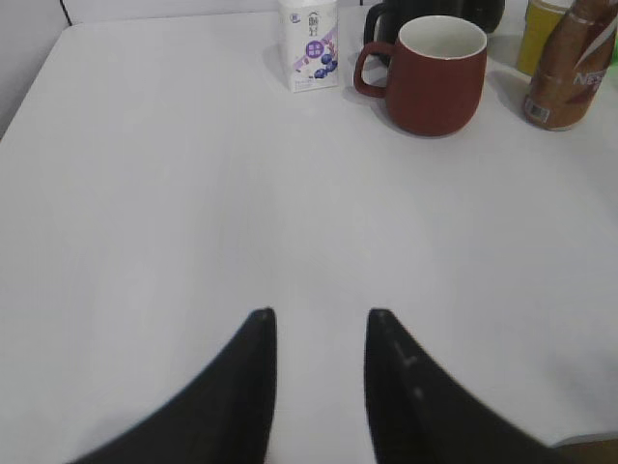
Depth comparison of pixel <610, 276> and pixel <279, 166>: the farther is pixel <279, 166>.
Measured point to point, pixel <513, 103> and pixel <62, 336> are eighteen inches apart.
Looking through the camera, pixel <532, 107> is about eighteen inches away.
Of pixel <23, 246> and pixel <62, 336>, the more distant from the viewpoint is pixel <23, 246>.
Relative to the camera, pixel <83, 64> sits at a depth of twenty-two inches.
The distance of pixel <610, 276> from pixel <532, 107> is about seven inches.
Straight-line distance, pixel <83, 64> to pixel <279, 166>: twelve inches.
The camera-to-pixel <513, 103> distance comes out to nineteen inches.
